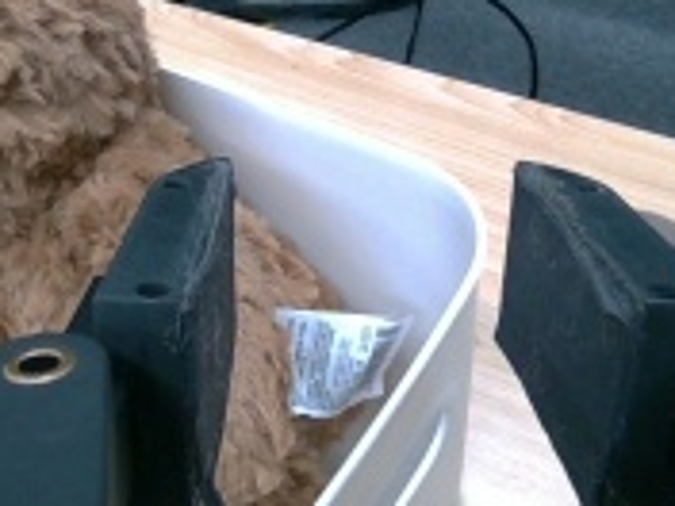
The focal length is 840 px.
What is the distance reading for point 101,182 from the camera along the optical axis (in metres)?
0.238

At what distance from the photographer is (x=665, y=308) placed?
0.074m

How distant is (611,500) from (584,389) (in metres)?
0.011

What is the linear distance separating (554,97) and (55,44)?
4.292 ft

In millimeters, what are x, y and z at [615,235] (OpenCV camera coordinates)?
(28, -2, 86)

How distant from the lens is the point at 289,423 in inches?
8.71

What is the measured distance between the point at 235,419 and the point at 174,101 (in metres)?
0.134

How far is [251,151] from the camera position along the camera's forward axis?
295mm

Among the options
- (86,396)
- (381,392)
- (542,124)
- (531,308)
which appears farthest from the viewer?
(542,124)

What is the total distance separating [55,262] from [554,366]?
18.9 cm

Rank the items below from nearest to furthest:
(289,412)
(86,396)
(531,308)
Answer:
1. (86,396)
2. (531,308)
3. (289,412)

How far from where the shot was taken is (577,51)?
1.520m

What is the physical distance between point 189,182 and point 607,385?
0.170ft

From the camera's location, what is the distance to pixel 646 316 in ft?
0.245

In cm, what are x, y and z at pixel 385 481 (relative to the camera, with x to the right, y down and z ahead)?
(1.2, 5.7, 21.4)

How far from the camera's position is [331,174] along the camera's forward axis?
277 millimetres

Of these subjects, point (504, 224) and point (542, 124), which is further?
point (542, 124)

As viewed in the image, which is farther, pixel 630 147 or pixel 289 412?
pixel 630 147

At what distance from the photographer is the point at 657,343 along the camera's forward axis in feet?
0.248

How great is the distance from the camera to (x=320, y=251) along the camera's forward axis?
307 millimetres

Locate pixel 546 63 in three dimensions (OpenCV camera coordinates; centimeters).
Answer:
(37.7, -34.5, 150.6)

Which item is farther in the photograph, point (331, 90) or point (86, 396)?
point (331, 90)

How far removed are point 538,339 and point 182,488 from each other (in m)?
0.043
